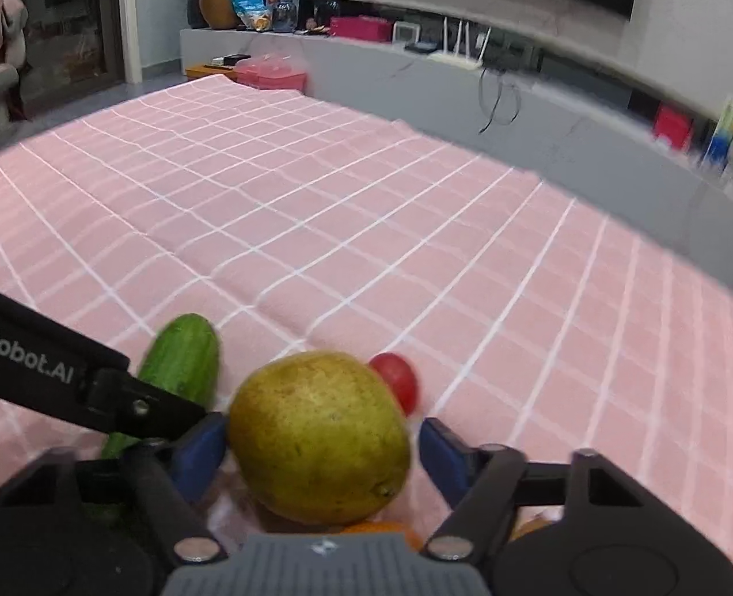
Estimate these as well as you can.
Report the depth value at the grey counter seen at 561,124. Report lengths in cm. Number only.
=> 129.2
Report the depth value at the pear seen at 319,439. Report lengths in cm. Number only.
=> 10.9
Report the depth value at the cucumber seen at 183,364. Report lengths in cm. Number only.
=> 16.3
